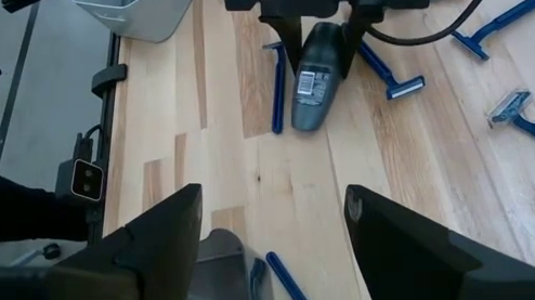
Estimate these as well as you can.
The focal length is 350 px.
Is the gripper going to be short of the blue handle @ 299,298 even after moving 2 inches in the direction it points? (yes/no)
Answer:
Yes
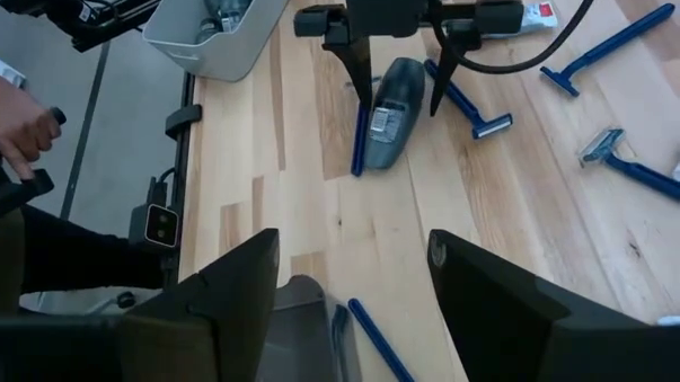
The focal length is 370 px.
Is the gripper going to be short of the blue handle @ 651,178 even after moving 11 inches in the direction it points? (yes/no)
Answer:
No
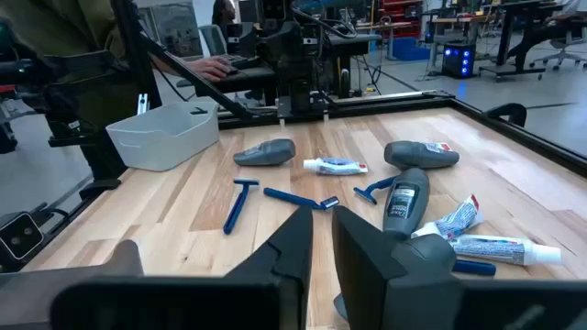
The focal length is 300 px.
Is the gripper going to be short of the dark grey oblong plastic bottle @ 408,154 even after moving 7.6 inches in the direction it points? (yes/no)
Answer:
Yes
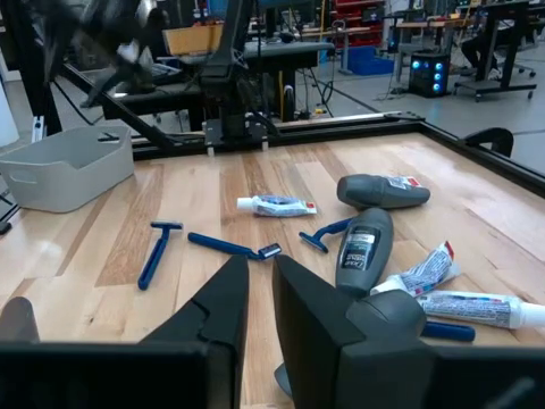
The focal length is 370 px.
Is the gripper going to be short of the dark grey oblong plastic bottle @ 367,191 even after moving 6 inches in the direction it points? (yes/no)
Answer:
Yes
